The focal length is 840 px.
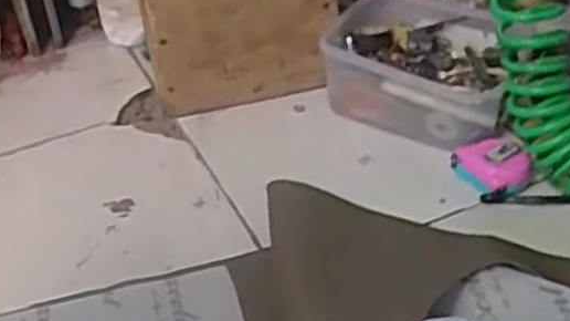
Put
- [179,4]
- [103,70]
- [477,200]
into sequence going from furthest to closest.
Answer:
[103,70], [179,4], [477,200]

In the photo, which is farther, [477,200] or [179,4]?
[179,4]

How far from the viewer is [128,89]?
3.158ft

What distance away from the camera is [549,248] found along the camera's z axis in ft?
2.397

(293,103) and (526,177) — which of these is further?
(293,103)

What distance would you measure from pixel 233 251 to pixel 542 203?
28.8cm

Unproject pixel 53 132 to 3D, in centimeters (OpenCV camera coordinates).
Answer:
(-25.0, -3.0, 90.0)

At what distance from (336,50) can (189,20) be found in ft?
0.508

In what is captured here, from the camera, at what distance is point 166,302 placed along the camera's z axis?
27.37 inches

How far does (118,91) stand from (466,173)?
1.348ft

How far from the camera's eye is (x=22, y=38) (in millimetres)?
1033

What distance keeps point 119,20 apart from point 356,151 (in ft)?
1.219

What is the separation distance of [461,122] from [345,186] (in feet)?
0.420

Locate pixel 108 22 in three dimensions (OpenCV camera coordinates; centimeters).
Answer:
(-21.8, -17.0, 103.3)

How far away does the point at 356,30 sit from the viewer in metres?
0.934

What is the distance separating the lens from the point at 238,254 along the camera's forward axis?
74.1 cm

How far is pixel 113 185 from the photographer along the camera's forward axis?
2.701ft

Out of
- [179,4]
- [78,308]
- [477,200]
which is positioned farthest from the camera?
[179,4]

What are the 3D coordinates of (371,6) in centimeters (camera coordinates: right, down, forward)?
(9.6, -17.0, 93.2)

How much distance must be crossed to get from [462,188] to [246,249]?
0.209 metres

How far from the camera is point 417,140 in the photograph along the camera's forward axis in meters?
0.836

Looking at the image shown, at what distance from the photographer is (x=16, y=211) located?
807 mm

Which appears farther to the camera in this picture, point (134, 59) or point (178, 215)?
point (134, 59)
